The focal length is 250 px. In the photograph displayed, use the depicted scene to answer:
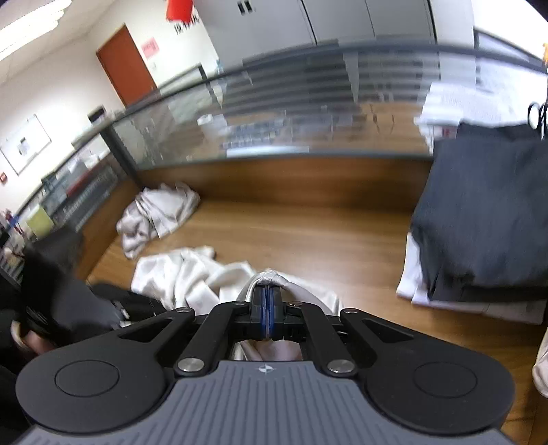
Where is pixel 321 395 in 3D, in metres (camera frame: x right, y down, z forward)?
(0.011, 0.036, 0.045)

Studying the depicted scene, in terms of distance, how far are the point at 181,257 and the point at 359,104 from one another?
514mm

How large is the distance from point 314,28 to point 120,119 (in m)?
1.771

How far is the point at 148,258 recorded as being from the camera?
62.2 centimetres

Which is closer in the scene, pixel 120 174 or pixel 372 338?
pixel 372 338

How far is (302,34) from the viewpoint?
5.412ft

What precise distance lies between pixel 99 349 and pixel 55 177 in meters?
0.906

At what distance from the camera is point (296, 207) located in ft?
2.046

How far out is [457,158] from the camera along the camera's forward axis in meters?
0.268

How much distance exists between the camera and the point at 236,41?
6.210 ft

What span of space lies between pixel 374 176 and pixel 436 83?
23.3cm

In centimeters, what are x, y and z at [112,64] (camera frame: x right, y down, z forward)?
(-238.9, -251.1, 276.9)

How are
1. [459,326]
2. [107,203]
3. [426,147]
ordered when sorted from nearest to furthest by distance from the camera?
1. [459,326]
2. [426,147]
3. [107,203]

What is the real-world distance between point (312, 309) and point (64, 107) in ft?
13.725

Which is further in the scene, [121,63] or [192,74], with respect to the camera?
[121,63]

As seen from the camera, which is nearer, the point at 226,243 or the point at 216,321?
the point at 216,321

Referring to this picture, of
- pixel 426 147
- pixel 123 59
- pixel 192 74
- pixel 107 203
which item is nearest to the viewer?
pixel 426 147

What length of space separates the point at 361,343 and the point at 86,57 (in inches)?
182.02

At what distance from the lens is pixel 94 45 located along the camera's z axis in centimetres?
254.4

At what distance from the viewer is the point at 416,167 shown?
417mm

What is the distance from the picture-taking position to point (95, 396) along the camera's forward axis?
1.41 inches

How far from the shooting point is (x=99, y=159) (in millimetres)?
756

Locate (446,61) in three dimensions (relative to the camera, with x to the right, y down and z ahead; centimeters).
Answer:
(28.0, -26.0, 25.6)
